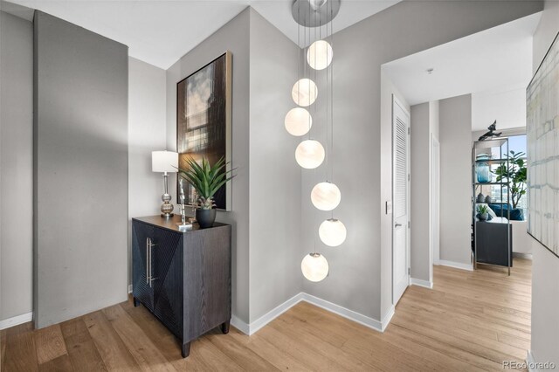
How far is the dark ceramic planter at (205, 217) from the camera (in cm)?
191.6
